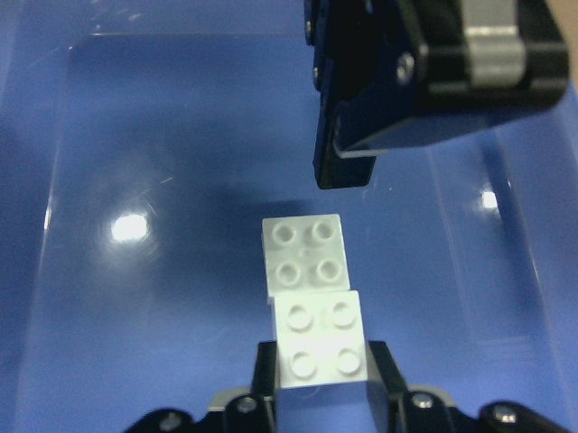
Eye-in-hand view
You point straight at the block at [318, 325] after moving 0.2 centimeters left and 1.9 centimeters up.
